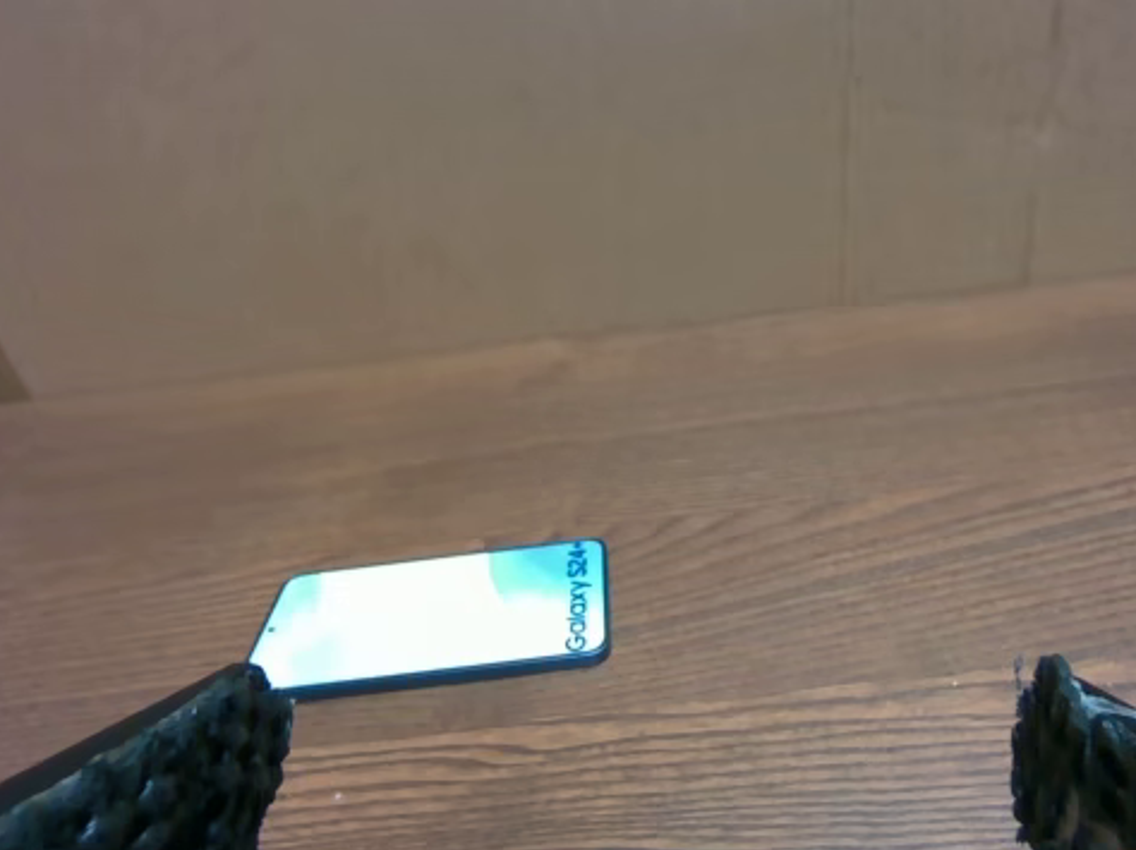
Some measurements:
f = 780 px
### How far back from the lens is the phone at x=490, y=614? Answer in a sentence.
The phone at x=490, y=614 has a depth from the camera of 13.5 in.

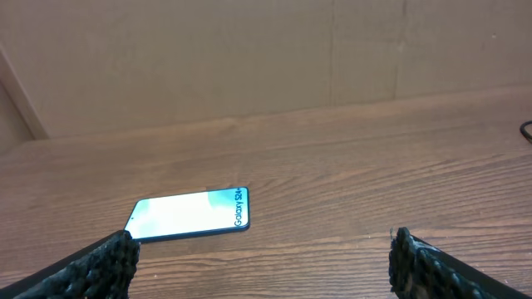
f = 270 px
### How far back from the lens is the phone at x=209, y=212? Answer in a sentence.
The phone at x=209, y=212 has a depth from the camera of 13.6 in.

